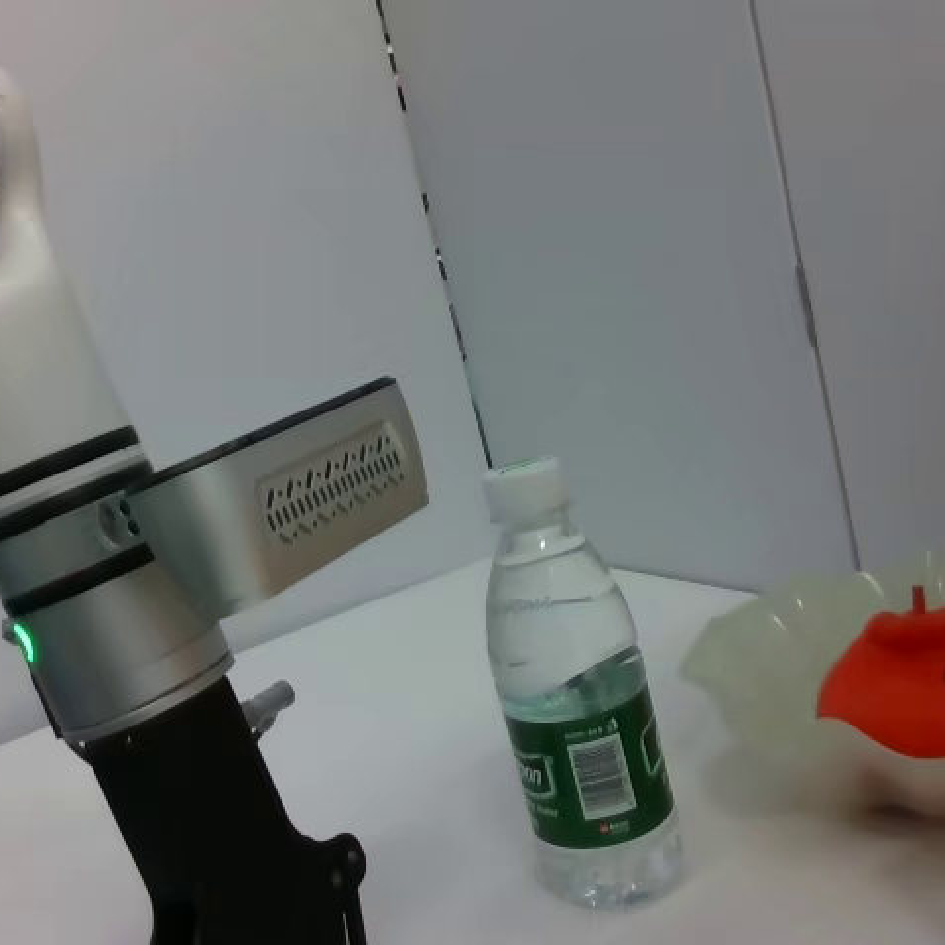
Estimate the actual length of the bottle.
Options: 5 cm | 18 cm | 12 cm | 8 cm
18 cm

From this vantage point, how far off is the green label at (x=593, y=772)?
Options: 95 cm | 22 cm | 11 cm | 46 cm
46 cm

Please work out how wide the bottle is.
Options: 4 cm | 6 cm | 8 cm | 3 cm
6 cm

